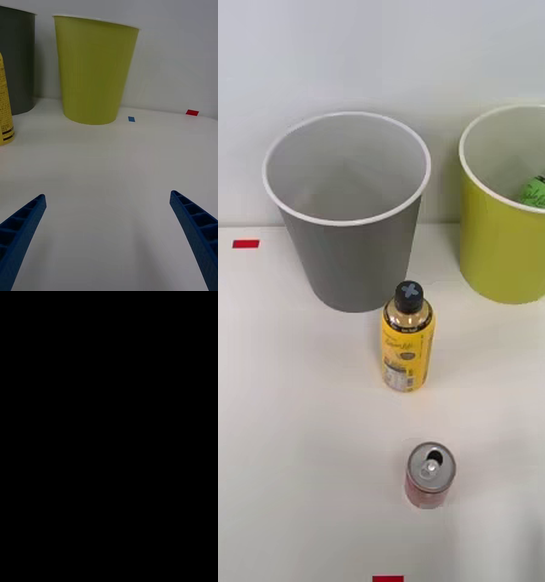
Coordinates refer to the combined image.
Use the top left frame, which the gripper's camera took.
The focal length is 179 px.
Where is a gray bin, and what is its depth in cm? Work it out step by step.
Location: (15, 64)
Edge pixels: (17, 9), (17, 114)
Apparent size = 114 - 9 = 105 px
Physical size ~ 22.7 cm
Depth = focal length * physical size / apparent size = 179 * 22.7 / 105 = 38.7 cm
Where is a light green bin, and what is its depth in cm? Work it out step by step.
Location: (95, 73)
Edge pixels: (76, 121), (97, 19)
Apparent size = sqrt((97 - 76)**2 + (121 - 19)**2) = 104 px
Physical size ~ 23.2 cm
Depth = focal length * physical size / apparent size = 179 * 23.2 / 104 = 39.9 cm
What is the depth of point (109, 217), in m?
0.236
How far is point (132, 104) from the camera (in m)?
0.632
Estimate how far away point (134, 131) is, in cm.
47.3
